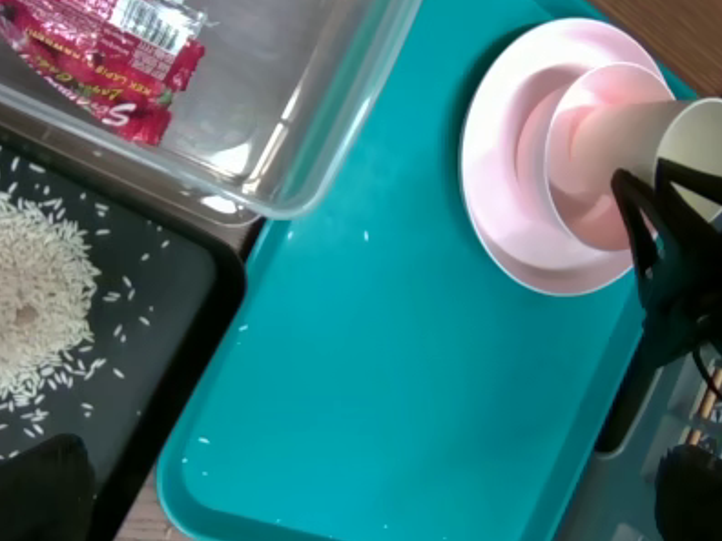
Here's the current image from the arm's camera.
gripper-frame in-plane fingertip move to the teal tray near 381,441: Right by 0.2 centimeters; down by 21.5 centimeters.
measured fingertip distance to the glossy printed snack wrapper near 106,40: 25.4 centimeters.
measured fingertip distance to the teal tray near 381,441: 31.8 centimeters.
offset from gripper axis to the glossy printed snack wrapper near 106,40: Left by 12.5 centimeters; up by 4.3 centimeters.
